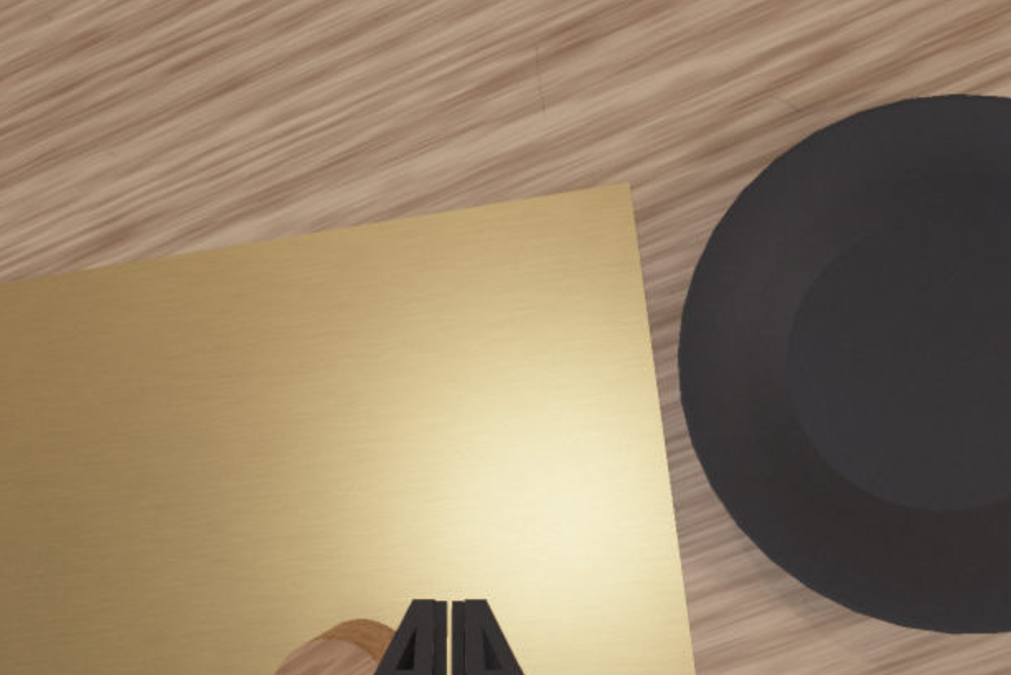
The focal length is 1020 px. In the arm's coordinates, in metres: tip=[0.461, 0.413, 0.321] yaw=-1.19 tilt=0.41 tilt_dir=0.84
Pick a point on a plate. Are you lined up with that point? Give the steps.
Plate: at (942, 363)
Where the gripper would land: (561, 517)
Offset right in the picture ≈ 0.136 m
Offset up in the picture ≈ 0.058 m
Picture right, in the arm's axes = (cos(yaw), sin(yaw)) = (cos(-1.19), sin(-1.19)) = (0.372, -0.928)
Picture up, in the arm's axes = (-sin(yaw), cos(yaw)) = (0.928, 0.372)
Move = offset right · picture right + offset up · picture up = 0.136 · (0.372, -0.928) + 0.058 · (0.928, 0.372) = (0.104, -0.105) m
Target = tip + move = (0.461, 0.413) + (0.104, -0.105) = (0.565, 0.308) m
Length of the move = √(0.104² + (-0.105)²) = 0.148 m
Lined up (within 0.02 m)? 0.148 ≥ 0.02, so no
